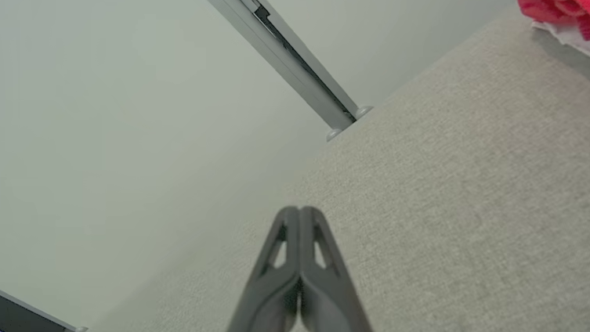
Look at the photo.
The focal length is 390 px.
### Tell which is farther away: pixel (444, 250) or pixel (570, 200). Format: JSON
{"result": "pixel (444, 250)"}

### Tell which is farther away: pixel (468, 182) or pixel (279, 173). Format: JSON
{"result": "pixel (279, 173)"}

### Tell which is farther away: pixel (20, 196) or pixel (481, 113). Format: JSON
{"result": "pixel (20, 196)"}

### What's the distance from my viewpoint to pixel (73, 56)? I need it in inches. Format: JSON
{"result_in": 26.4}

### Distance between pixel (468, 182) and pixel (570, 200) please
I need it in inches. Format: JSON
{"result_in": 2.3}

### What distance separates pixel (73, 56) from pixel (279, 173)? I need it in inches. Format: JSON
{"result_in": 16.3}

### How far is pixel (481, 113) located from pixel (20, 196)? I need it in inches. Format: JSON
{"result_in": 37.0}

